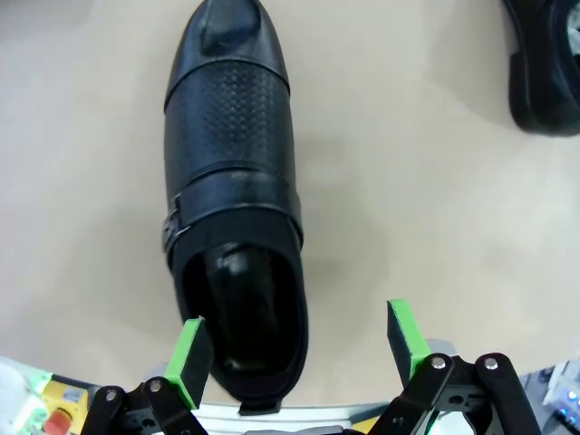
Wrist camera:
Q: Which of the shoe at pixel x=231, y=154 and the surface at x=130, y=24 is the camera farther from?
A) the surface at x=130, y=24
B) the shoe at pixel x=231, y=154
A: A) the surface at x=130, y=24
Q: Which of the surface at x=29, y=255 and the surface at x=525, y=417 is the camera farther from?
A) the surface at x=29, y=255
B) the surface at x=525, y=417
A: A) the surface at x=29, y=255
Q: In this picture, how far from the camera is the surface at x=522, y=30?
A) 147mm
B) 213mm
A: B) 213mm
